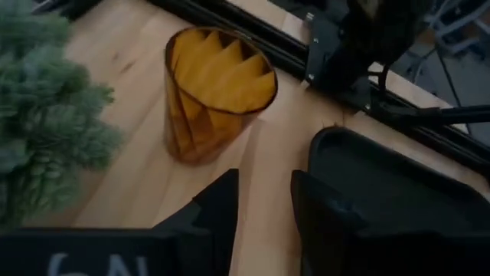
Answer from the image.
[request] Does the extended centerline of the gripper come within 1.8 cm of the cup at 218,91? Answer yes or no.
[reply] No.
